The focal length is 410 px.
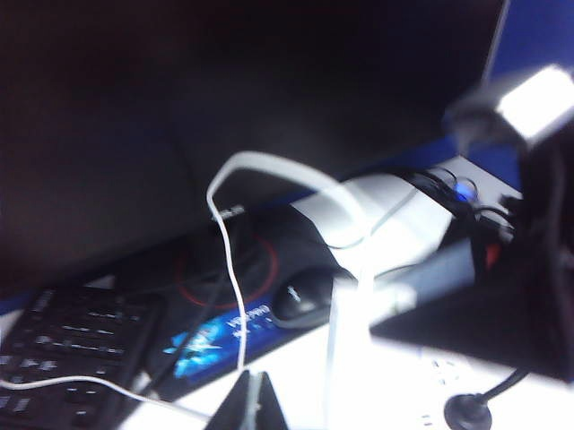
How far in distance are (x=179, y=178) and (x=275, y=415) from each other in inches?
11.34

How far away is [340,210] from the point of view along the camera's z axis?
0.595m

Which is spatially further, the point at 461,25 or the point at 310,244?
the point at 310,244

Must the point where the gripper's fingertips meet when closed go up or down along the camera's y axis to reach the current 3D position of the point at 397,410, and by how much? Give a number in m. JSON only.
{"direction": "down", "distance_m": 0.135}

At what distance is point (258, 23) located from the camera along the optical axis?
0.957 ft

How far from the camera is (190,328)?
0.436 metres

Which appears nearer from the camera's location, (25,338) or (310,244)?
(25,338)

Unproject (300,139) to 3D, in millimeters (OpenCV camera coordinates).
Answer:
(6, -72, 380)

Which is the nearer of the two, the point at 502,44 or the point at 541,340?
the point at 541,340

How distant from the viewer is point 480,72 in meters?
0.442

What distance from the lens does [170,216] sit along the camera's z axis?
0.364 m

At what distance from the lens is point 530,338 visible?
17.4 cm

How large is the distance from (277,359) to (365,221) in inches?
9.33

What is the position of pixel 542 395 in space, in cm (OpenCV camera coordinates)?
(23.1, 16.8, 38.0)

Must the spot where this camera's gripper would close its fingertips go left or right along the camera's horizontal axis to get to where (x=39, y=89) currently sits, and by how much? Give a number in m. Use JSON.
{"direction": "left", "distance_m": 0.147}

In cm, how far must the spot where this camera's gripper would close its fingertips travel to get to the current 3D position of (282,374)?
34.2

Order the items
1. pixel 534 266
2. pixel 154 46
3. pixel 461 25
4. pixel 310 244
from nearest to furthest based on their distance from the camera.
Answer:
pixel 534 266
pixel 154 46
pixel 461 25
pixel 310 244

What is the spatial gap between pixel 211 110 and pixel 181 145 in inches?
1.44

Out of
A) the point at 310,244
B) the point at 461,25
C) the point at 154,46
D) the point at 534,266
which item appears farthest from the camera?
the point at 310,244

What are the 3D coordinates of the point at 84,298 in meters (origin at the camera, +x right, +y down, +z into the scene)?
(-0.236, 0.093, 0.461)

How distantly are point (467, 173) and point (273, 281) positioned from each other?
1.410 feet

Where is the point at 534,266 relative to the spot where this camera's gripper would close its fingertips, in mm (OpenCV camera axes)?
(110, -17, 76)

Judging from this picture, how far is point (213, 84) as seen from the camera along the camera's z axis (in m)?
0.304

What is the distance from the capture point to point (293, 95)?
0.345 meters

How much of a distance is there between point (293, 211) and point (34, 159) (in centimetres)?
34.7

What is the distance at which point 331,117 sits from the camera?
1.250 feet

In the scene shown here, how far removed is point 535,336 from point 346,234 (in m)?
0.386
